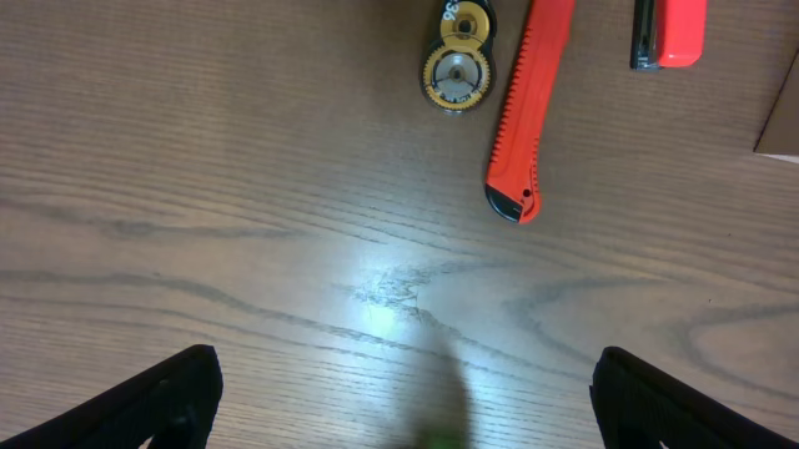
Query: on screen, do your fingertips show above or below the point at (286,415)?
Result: above
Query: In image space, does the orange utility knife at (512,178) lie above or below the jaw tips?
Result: above
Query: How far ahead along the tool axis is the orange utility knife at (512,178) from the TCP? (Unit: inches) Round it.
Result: 7
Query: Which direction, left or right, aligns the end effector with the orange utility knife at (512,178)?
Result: right
